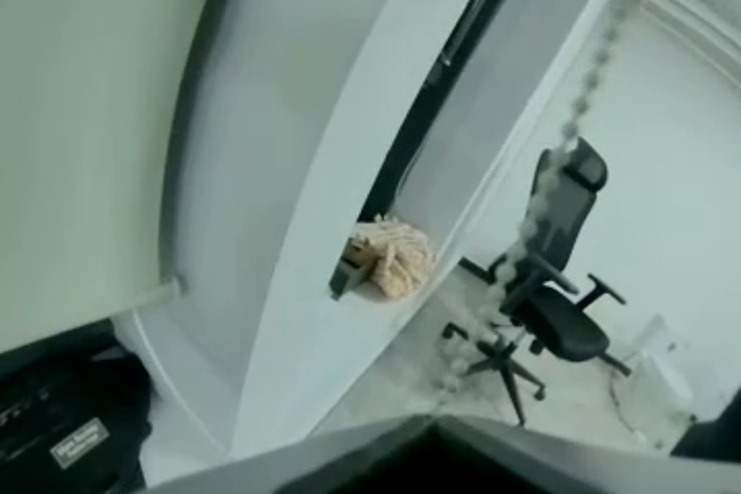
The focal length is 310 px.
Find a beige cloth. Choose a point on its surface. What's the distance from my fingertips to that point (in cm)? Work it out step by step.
Where the fingertips would meet: pixel (437, 407), depth ≈ 11.0 cm
Beige cloth: pixel (399, 249), depth ≈ 84.1 cm
Ahead = object depth − fingertip depth = 84.1 − 11.0 = 73.1 cm
Right of the fingertips ≈ -5.4 cm
Down from the fingertips ≈ -9.6 cm
Distance = √(ahead² + right² + down²) = √(73.1² + (-5.4)² + (-9.6)²) = 73.9 cm
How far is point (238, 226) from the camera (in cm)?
18.6
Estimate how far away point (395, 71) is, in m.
0.168
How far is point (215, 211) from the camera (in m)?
0.189
